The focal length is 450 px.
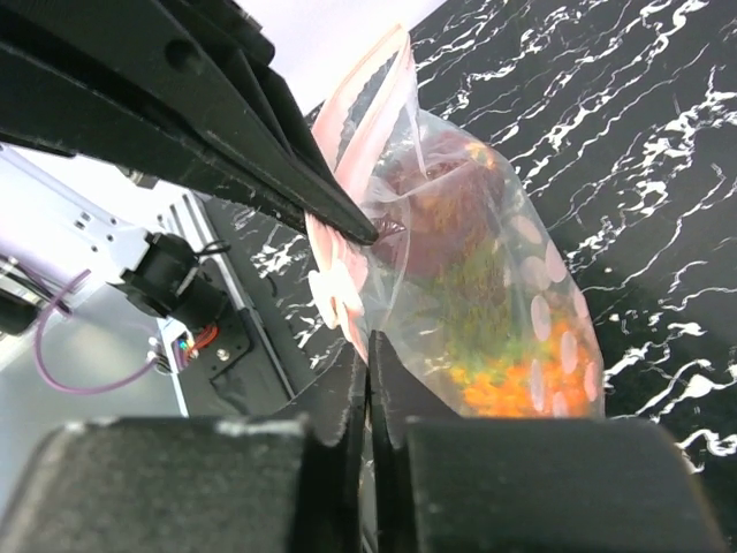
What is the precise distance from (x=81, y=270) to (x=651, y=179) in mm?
879

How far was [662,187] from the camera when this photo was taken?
1.422 ft

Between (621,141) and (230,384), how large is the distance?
516 millimetres

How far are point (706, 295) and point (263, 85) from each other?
38.4 centimetres

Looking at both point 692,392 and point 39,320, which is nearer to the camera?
point 692,392

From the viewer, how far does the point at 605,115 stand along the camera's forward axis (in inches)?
19.99

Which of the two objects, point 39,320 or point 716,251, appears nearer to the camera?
point 716,251

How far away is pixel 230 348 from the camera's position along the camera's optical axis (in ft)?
1.827

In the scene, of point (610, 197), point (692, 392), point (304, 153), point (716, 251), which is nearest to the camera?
point (304, 153)

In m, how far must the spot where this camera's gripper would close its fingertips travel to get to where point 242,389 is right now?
0.416

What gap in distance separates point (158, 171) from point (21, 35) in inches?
1.64

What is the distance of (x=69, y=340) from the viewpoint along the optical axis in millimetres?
733

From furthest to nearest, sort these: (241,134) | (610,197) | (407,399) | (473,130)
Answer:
1. (473,130)
2. (610,197)
3. (241,134)
4. (407,399)

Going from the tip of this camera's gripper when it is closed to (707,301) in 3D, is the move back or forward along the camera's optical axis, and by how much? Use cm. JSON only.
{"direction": "forward", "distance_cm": 21.7}

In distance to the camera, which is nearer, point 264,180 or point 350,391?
point 350,391

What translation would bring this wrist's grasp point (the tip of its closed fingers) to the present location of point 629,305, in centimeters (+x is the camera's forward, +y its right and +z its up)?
(24.1, 22.5, -0.2)

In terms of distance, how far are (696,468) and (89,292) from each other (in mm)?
872

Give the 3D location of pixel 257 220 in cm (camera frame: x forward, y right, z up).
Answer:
(68.4, -17.5, 9.2)

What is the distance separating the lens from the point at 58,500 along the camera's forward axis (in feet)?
0.100

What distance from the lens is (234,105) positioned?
0.127 m

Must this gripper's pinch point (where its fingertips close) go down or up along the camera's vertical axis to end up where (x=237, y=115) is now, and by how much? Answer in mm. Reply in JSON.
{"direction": "up", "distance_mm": 67}

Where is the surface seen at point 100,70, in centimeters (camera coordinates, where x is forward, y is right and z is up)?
(11.2, -6.8, 5.3)

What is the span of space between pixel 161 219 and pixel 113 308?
0.586ft

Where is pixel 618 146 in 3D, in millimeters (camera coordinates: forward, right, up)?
(478, 263, 144)

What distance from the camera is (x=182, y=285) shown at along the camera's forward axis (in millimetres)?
523

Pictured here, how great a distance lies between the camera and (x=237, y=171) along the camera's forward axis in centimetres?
13.8

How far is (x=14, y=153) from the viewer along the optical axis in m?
0.401
